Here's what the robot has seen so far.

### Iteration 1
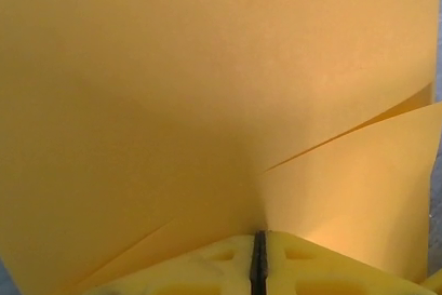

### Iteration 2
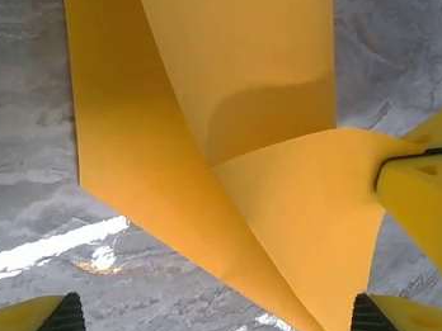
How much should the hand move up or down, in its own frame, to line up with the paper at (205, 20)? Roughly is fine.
Up by 4 centimeters
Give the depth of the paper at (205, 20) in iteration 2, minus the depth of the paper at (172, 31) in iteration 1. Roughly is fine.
7 centimeters

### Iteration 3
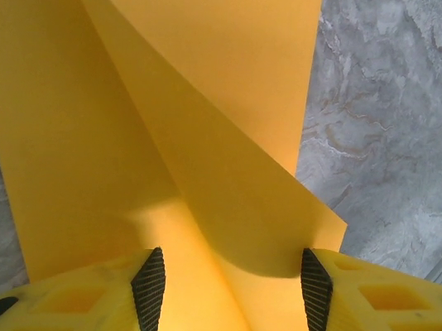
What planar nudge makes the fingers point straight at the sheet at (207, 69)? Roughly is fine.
Left by 1 centimeter and up by 5 centimeters

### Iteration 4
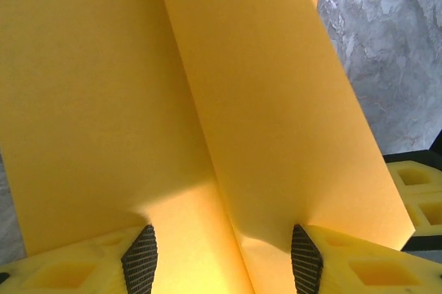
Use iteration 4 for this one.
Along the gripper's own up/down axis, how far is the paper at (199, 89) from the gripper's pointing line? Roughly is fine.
Up by 4 centimeters
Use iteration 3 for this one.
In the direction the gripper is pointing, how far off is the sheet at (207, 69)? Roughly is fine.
2 centimeters
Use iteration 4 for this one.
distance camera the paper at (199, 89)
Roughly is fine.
8 centimeters
